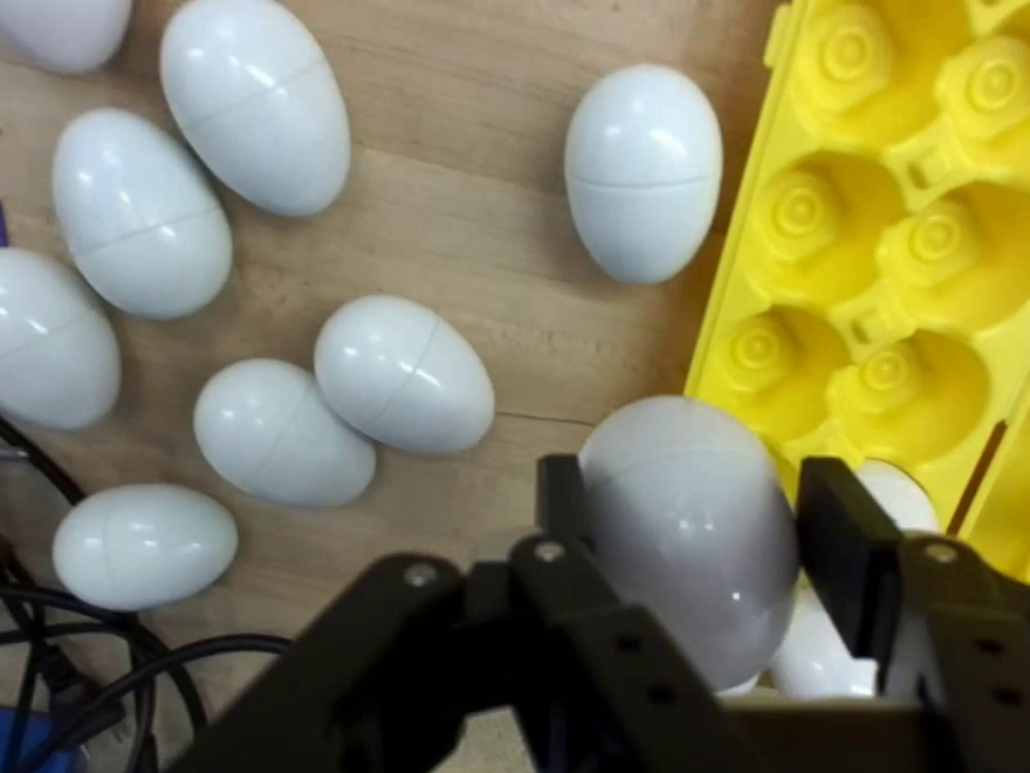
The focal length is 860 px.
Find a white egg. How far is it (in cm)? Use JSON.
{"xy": [141, 214], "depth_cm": 24.2}
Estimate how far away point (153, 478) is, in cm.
32.7
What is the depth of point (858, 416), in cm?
29.0
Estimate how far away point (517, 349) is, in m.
0.300
